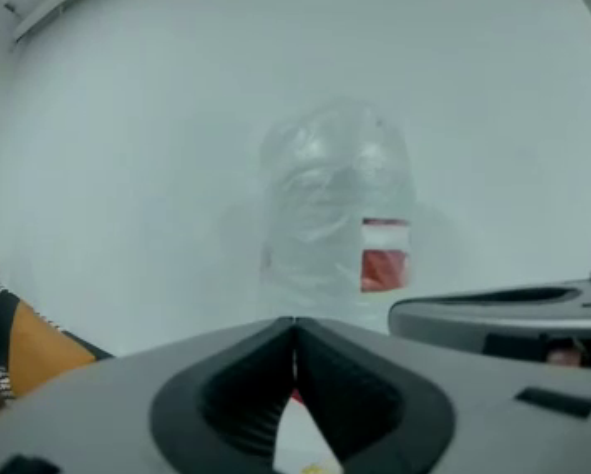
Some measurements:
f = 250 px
camera to the point at (x=122, y=200) longer than camera to the point at (x=487, y=50)?
yep
For this image, determine the depth of the point at (x=422, y=215). Reply in plain English.
The z-distance from the camera to the point at (x=422, y=215) is 23.2 inches.
Could you check if the point at (x=160, y=77) is closer to the camera than 14 inches?
nope
Estimate the distance between the camera and the point at (x=251, y=185). Reply in plain English.
The point at (x=251, y=185) has a depth from the camera of 26.9 inches.
Need depth of the point at (x=224, y=261) from the camera. Reply in plain English.
From where the picture was taken, the point at (x=224, y=261) is about 27.6 inches away.
how far away is the point at (x=160, y=77) from the point at (x=422, y=215)
Reply in plain English.
The segment joining the point at (x=422, y=215) and the point at (x=160, y=77) has a length of 39.9 inches.
Estimate the distance between the camera and the point at (x=165, y=180). Reply in plain English.
The camera depth at the point at (x=165, y=180) is 29.4 inches.
